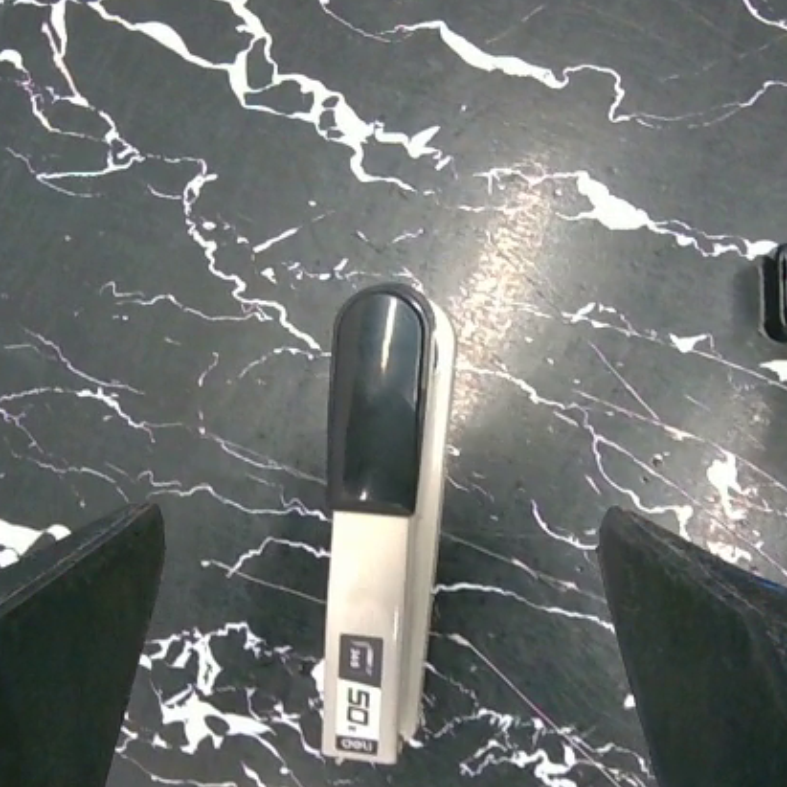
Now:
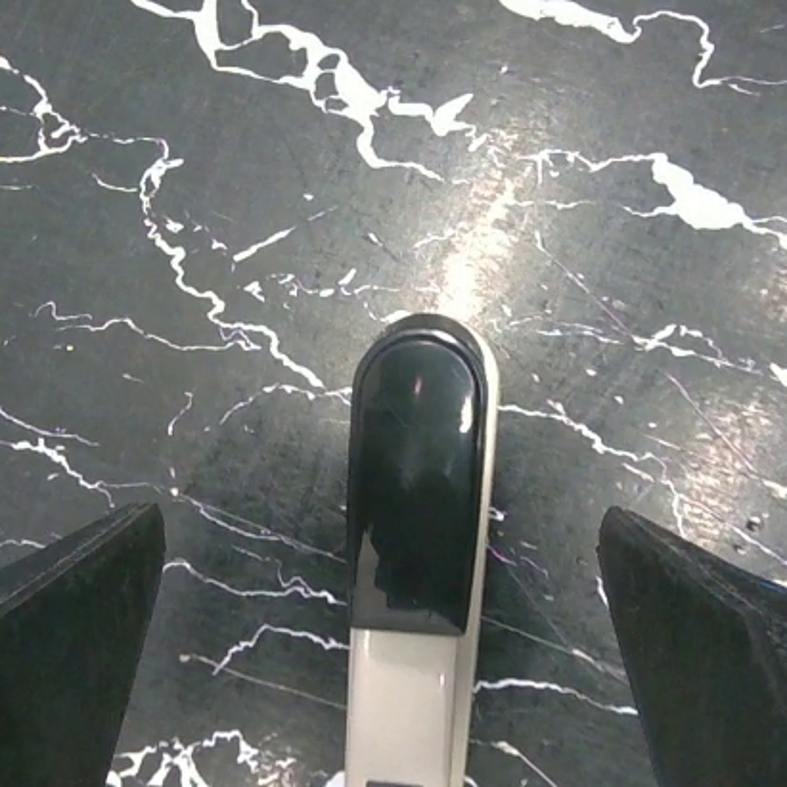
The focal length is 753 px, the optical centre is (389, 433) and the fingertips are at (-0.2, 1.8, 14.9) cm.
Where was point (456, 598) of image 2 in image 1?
[408, 487]
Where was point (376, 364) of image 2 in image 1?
[349, 312]
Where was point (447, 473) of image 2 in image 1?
[399, 390]
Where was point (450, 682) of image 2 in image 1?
[405, 555]
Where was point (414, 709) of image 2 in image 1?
[377, 575]
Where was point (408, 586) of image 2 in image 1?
[372, 477]
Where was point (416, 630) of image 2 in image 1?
[379, 512]
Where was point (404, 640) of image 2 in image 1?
[370, 519]
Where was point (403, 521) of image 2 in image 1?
[367, 425]
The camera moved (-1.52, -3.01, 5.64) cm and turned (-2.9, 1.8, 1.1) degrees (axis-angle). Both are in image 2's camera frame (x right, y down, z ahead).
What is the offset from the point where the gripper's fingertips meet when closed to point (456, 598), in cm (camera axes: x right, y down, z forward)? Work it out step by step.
Same point in image 1: (408, 487)
Lens distortion: small
With the camera's turn undone = (408, 487) rotated by (2.9, -1.8, -1.1) degrees = (385, 449)
Parallax in y = 449 - 598 = -149 px
Pixels from centre = 449 - 433 = 16 px
Depth = (focal length * move down - pixels from centre * move ahead) / parallax = (753 * (-3.01) - 16 * 5.64) / (-149) = (-2266.53 - 90.24) / (-149) = -2356.77 / (-149) = 15.8 cm
Right of the camera = (x - centre x) * depth / focal length = (456 - 389) * 15.8 / 753 = 1.4 cm
Down from the camera = (y - centre y) * depth / focal length = (598 - 433) * 15.8 / 753 = 3.5 cm
Offset = (right, down, depth) - fingertips = (1.4, 3.5, 15.8) - (-0.2, 1.8, 14.9) = (1.6, 1.7, 0.9) cm
Would closing now pinch that exact spot? maybe
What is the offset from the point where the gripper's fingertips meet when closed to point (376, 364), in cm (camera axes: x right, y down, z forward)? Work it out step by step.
Same point in image 1: (349, 312)
Lens distortion: small
With the camera's turn undone = (349, 312) rotated by (2.9, -1.8, -1.1) degrees = (322, 273)
Parallax in y = 273 - 364 = -91 px
Pixels from centre = 273 - 433 = -160 px
Depth = (focal length * move down - pixels from centre * move ahead) / parallax = (753 * (-3.01) - (-160) * 5.64) / (-91) = (-2266.53 - (-902.4)) / (-91) = -1364.13 / (-91) = 15.0 cm
Right of the camera = (x - centre x) * depth / focal length = (376 - 389) * 15.0 / 753 = -0.3 cm
Down from the camera = (y - centre y) * depth / focal length = (364 - 433) * 15.0 / 753 = -1.4 cm
Offset = (right, down, depth) - fingertips = (-0.3, -1.4, 15.0) - (-0.2, 1.8, 14.9) = (-0.1, -3.2, 0.1) cm
Would closing now pinch that exact spot? no
